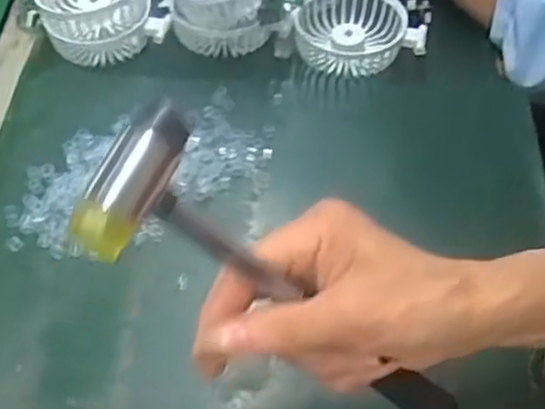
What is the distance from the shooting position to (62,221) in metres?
0.462

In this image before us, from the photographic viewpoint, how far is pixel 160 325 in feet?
1.400

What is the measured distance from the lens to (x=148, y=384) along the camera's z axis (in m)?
0.418

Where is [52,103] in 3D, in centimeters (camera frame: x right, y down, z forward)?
(-17.3, -7.8, 52.7)

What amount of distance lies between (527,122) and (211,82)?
9.77 inches

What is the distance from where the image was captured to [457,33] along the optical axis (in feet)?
1.907

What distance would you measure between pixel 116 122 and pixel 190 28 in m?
0.105

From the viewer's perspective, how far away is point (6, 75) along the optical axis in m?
0.555

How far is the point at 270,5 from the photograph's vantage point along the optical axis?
0.525 meters

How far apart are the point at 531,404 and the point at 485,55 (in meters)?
0.288

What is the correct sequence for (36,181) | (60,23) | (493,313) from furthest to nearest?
(60,23)
(36,181)
(493,313)

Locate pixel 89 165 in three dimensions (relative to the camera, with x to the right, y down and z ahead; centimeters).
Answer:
(-13.3, -2.8, 48.8)

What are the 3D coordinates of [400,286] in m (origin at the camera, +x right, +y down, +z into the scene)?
(0.053, 0.034, 0.284)

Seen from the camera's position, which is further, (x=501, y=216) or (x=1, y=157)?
(x=501, y=216)

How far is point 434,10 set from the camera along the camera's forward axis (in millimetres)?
597

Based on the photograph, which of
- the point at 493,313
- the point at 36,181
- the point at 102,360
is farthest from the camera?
the point at 36,181

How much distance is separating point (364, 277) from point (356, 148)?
0.280m

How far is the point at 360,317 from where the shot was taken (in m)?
0.279

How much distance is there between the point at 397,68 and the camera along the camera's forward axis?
564mm

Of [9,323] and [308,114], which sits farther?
[308,114]

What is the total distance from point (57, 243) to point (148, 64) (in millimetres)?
185

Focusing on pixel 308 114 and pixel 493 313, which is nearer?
pixel 493 313

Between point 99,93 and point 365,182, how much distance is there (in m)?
0.224
